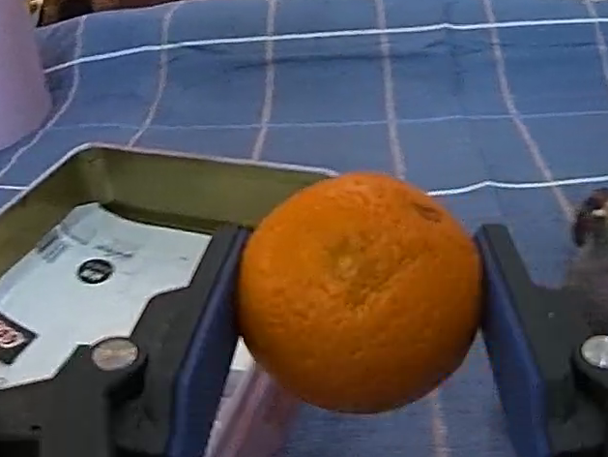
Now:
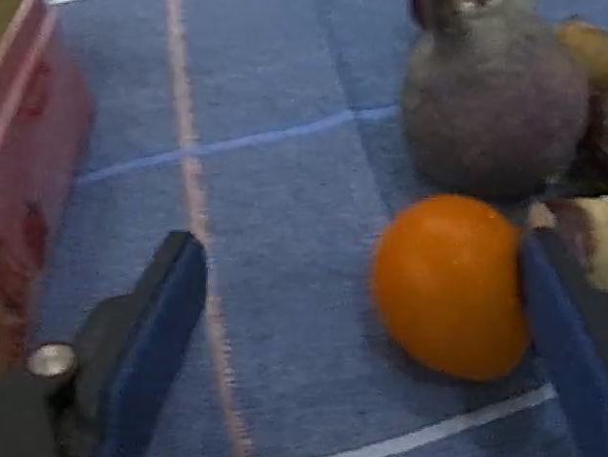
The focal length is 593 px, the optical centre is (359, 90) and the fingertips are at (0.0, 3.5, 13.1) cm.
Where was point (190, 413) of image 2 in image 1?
[412, 448]
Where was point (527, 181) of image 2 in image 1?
out of view
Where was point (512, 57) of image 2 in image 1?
out of view
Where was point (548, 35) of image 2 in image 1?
out of view
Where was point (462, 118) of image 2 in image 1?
[602, 290]
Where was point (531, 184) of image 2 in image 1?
out of view
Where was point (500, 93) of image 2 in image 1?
out of view
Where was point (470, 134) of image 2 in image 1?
[605, 299]
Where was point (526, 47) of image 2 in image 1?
out of view
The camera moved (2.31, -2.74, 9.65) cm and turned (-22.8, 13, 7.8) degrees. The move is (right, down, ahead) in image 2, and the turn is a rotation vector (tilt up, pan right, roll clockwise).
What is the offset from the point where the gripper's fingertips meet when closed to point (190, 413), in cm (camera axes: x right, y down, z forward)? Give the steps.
Same point in image 1: (412, 448)
Lens distortion: too large to triangulate
Depth by eye ≈ 11.3 cm
Right of the camera ≈ -3.7 cm
Down from the camera ≈ 7.1 cm
From the fingertips = (right, down, depth) - fingertips = (-3.7, 7.1, 11.3) - (0.0, 3.5, 13.1) = (-3.7, 3.6, -1.8) cm
Between the fingers? no
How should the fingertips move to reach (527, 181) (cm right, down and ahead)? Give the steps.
Same point in image 1: out of view, so can't triangulate
Depth by eye ≈ 13.7 cm
Right of the camera ≈ 4.0 cm
Down from the camera ≈ 2.2 cm
From the fingertips = (right, down, depth) - fingertips = (4.0, 2.2, 13.7) - (0.0, 3.5, 13.1) = (4.0, -1.3, 0.6) cm
Between the fingers? maybe
